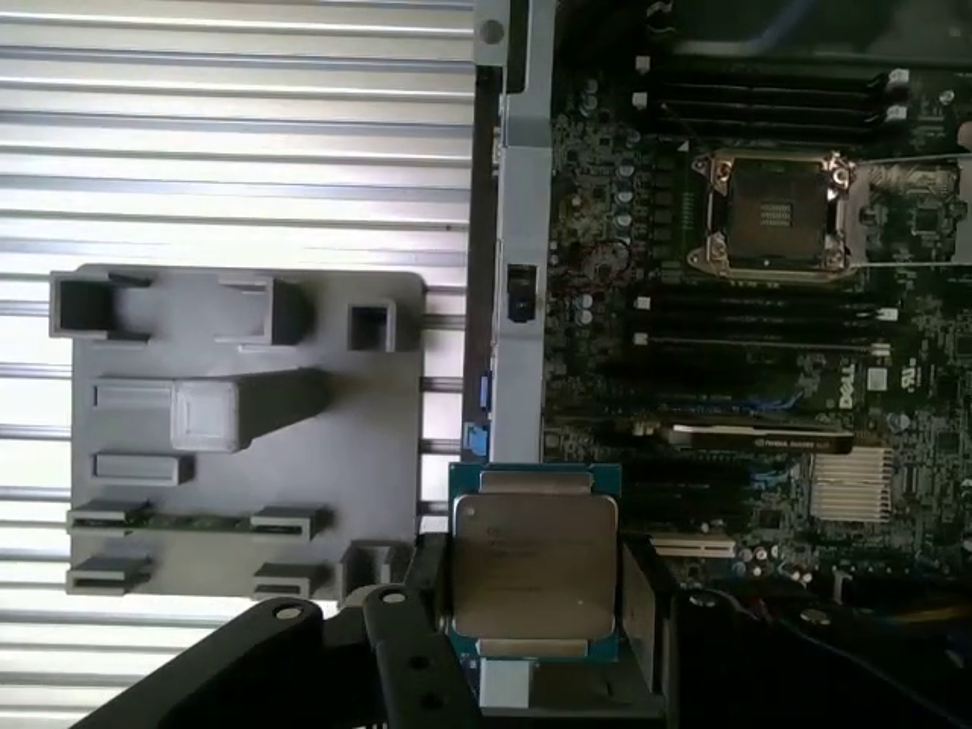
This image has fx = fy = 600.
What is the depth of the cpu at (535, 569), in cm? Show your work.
True span ≈ 5.1 cm
Edges: (535, 465), (535, 659)
Span in the image = 659 − 465 = 194 px
Depth = focal length × true span / span in the image = 600 × 5.1 / 194 = 15.8 cm
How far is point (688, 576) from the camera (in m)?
0.361
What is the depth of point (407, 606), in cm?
10.9
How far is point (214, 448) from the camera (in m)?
0.236
